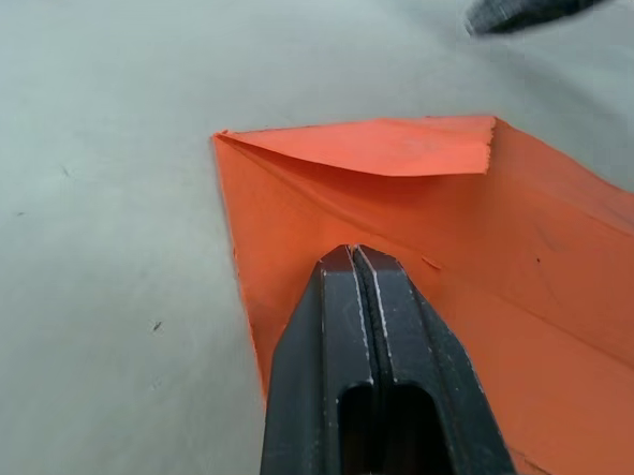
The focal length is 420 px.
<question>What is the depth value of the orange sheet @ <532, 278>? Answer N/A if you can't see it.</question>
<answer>approximately 111mm</answer>
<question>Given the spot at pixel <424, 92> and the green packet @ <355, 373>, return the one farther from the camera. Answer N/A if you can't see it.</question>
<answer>N/A</answer>
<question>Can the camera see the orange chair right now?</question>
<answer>no</answer>
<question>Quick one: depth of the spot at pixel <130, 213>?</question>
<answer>approximately 105mm</answer>
